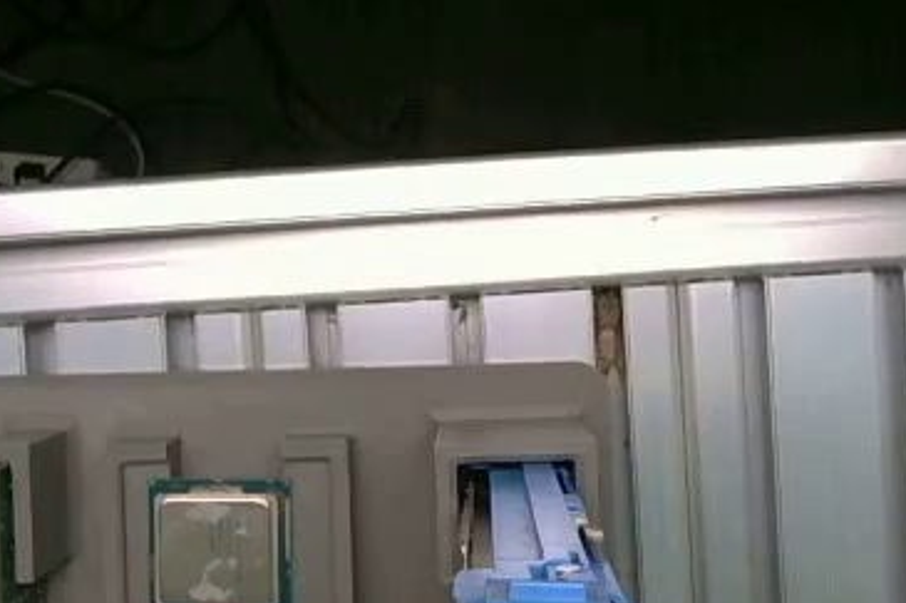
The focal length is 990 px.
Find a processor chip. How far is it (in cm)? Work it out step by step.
Location: (222, 562)
Endpoints: (155, 549), (286, 549)
Size in pixels = 286 - 155 = 131 px
Actual size ≈ 3.4 cm
Depth = focal length · actual size / size in pixels = 990 · 3.4 / 131 = 25.7 cm
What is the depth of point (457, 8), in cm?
109.5
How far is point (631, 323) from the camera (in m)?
0.276
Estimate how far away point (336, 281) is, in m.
0.275
